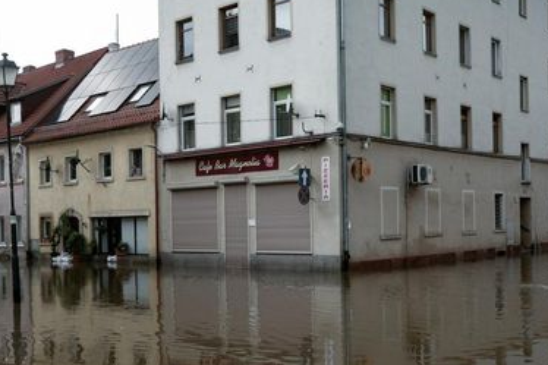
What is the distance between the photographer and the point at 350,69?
2623cm

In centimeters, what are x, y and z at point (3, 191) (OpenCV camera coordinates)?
(-1306, 42, 4022)

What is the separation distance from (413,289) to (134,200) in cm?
1578

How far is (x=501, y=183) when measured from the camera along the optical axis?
115 ft

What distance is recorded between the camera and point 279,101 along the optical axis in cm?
2772

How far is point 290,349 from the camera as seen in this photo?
1048cm

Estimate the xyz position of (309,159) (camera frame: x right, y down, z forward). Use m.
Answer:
(1.11, -0.72, 26.36)

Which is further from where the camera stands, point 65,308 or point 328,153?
point 328,153

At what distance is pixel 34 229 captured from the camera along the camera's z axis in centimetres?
3751

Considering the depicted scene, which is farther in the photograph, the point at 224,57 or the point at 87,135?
the point at 87,135

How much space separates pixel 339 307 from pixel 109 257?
736 inches

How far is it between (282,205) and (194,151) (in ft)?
14.7

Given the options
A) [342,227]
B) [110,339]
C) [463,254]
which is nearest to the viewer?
[110,339]

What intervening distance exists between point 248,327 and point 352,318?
6.47ft

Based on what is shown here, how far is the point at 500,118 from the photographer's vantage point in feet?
116

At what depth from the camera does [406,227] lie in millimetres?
28470

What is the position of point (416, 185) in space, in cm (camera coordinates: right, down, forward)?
(487, 11, 2893)

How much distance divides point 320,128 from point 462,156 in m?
8.38

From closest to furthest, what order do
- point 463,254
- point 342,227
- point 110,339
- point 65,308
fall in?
1. point 110,339
2. point 65,308
3. point 342,227
4. point 463,254

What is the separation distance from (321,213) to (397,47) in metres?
6.68

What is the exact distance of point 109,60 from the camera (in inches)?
1554

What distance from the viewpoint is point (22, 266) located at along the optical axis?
3400 centimetres

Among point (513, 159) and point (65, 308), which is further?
point (513, 159)
